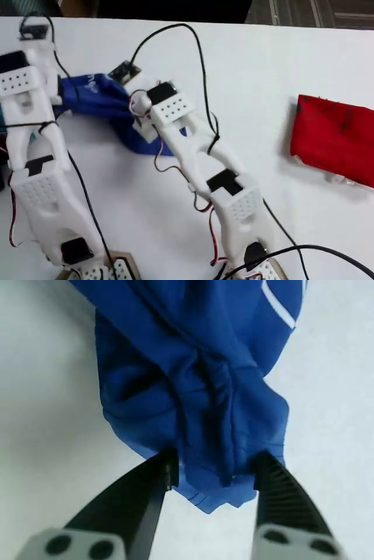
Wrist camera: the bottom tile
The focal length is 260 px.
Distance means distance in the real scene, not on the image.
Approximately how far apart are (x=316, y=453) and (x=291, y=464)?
0.02 meters

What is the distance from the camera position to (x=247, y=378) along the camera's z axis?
11.2 centimetres

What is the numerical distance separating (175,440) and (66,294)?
10.7 centimetres

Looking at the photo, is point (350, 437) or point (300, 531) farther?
point (350, 437)

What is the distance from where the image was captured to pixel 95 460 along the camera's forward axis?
178 mm

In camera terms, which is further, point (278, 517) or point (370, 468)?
point (370, 468)

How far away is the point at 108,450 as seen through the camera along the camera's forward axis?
17.7cm

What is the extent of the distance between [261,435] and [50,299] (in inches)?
5.49

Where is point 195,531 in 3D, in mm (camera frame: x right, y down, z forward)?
(8, 81, 187)

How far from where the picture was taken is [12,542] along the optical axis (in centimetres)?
19.3

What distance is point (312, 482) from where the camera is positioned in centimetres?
17.8

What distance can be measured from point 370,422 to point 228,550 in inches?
5.04

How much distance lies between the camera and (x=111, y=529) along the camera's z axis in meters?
0.08

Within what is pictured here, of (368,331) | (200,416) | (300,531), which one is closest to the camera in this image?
(300,531)

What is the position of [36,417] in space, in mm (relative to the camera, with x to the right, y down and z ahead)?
(-94, 1, 171)

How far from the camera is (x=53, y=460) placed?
0.583ft

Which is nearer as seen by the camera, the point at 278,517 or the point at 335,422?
the point at 278,517

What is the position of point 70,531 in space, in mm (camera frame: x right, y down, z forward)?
(-32, 33, 76)

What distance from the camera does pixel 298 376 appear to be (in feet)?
0.53

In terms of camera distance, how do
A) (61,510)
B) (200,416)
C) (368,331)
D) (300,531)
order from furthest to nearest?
(61,510), (368,331), (200,416), (300,531)

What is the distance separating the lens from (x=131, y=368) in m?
0.13

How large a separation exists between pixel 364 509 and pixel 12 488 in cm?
24.2
